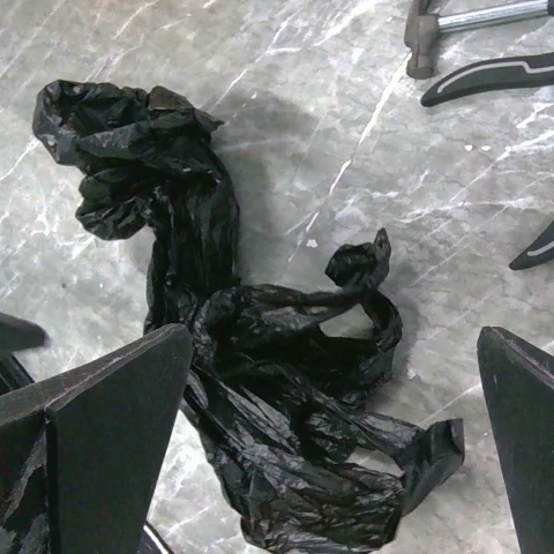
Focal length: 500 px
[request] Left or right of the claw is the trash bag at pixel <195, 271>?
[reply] Left
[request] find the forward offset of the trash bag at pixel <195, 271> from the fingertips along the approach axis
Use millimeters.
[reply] Approximately 138 mm
